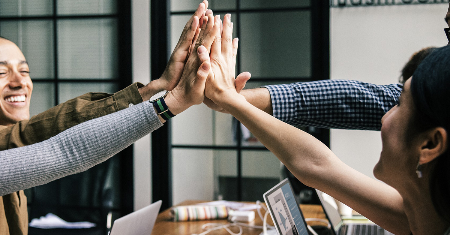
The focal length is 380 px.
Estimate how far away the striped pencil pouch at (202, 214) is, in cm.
200.8
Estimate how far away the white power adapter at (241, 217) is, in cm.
197.9
